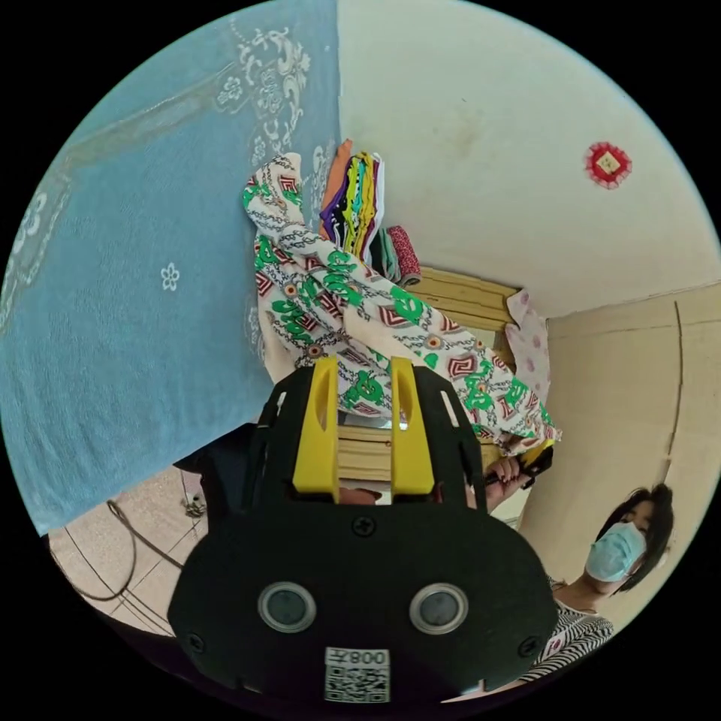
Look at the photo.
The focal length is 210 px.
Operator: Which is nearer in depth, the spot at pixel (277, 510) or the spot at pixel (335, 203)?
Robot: It's the spot at pixel (277, 510).
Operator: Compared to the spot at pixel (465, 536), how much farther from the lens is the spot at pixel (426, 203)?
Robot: Estimated 91.6 cm.
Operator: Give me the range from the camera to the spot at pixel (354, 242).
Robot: Around 75.5 cm.
